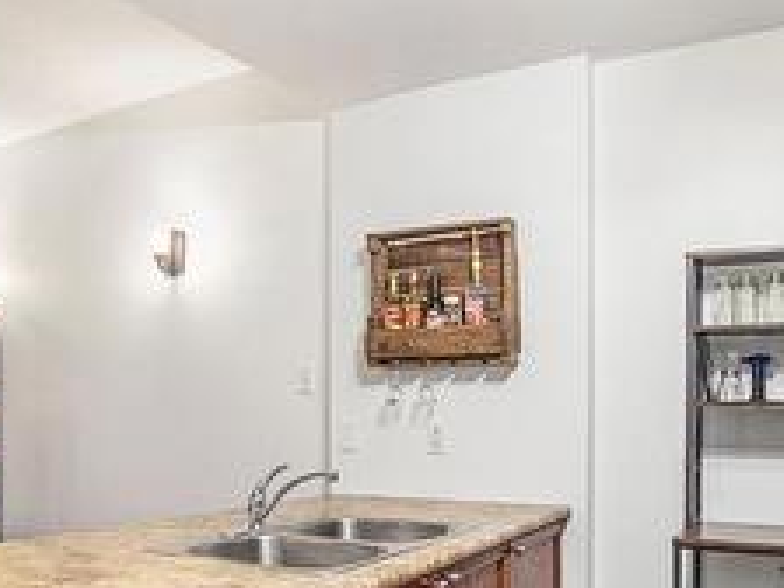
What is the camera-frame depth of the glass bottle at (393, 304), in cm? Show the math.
Edges: (395, 269), (393, 330)
Physical size across the line of sight ≈ 22.0 cm
Size in the image = √((395 − 393)² + (330 − 269)²) = 61 px
Focal length ≈ 860 px
Distance from the camera = focal length × physical size / size in the image = 860 × 22.0 / 61 = 310.2 cm
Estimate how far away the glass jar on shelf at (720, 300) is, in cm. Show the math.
Edges: (718, 275), (718, 326)
Physical size across the line of sight ≈ 16.1 cm
Size in the image = 326 − 275 = 51 px
Distance from the camera = focal length × physical size / size in the image = 860 × 16.1 / 51 = 271.5 cm
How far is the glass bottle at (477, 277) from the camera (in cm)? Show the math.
Edges: (476, 230), (476, 325)
Physical size across the line of sight ≈ 32.9 cm
Size in the image = 325 − 230 = 95 px
Distance from the camera = focal length × physical size / size in the image = 860 × 32.9 / 95 = 297.8 cm
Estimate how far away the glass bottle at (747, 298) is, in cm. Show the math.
Edges: (747, 271), (747, 325)
Physical size across the line of sight ≈ 16.1 cm
Size in the image = 325 − 271 = 54 px
Distance from the camera = focal length × physical size / size in the image = 860 × 16.1 / 54 = 256.4 cm
